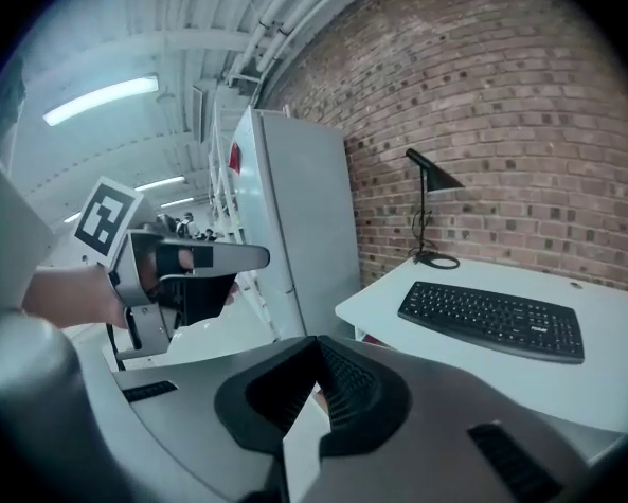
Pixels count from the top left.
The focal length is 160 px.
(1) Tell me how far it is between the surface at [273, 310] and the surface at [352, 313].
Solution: ~732 millimetres
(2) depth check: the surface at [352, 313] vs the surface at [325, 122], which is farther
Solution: the surface at [325, 122]
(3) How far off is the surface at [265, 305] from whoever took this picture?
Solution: ~1155 millimetres
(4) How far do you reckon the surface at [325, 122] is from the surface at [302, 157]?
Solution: ~524 millimetres
